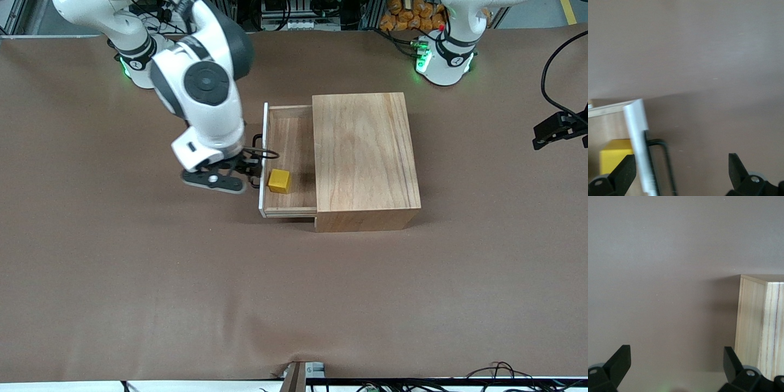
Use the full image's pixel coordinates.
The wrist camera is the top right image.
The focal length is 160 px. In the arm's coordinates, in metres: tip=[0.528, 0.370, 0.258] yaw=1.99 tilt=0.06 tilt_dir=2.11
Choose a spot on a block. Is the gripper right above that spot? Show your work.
Block: at (613, 157)
Where the gripper would land: (681, 110)
Offset right in the picture ≈ -0.128 m
Offset up in the picture ≈ -0.061 m
Picture right, in the arm's axes = (cos(yaw), sin(yaw)) = (cos(1.99), sin(1.99)) = (-0.407, 0.913)
Picture up, in the arm's axes = (-sin(yaw), cos(yaw)) = (-0.913, -0.407)
Move = offset right × picture right + offset up × picture up = -0.128 × (-0.407, 0.913) + (-0.061) × (-0.913, -0.407) = (0.108, -0.092) m
New position = tip + move = (0.528, 0.370) + (0.108, -0.092) = (0.636, 0.278) m
Length of the move = √(0.108² + (-0.092)²) = 0.142 m
Lined up (within 0.02 m)? 0.142 ≥ 0.02, so no
